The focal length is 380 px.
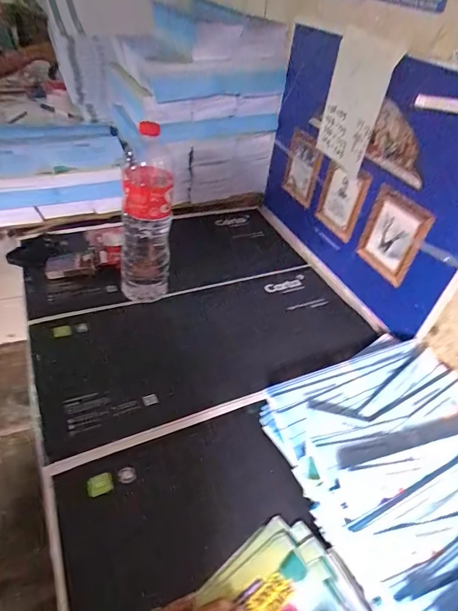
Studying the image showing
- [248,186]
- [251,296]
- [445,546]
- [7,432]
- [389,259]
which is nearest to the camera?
[445,546]

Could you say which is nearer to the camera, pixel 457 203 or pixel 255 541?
pixel 255 541

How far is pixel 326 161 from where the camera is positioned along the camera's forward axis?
31.54 inches

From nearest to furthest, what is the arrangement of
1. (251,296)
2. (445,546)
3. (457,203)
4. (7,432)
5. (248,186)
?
(445,546), (457,203), (251,296), (248,186), (7,432)

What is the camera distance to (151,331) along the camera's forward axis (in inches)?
28.94

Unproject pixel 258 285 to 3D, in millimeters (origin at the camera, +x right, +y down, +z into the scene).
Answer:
(63, -43, 799)

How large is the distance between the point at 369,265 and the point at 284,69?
0.49 m

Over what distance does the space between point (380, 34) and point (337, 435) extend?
0.62 metres

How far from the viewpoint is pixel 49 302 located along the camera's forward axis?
74.3 centimetres

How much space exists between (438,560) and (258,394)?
0.28 m

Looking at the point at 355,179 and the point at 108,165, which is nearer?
the point at 355,179

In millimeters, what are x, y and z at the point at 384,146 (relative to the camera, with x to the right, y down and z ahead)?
(269, -274, 653)

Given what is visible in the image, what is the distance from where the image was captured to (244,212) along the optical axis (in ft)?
3.36

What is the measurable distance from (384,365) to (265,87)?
2.219 ft

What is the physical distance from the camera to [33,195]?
78.8 cm

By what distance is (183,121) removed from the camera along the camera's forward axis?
2.700 feet

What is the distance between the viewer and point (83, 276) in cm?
77.4

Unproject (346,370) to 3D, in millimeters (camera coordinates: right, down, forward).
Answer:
(183, 102, 589)

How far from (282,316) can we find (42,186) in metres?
0.56

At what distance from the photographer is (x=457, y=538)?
0.42m

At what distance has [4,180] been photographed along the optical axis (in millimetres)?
752

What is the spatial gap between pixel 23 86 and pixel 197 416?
6.000ft
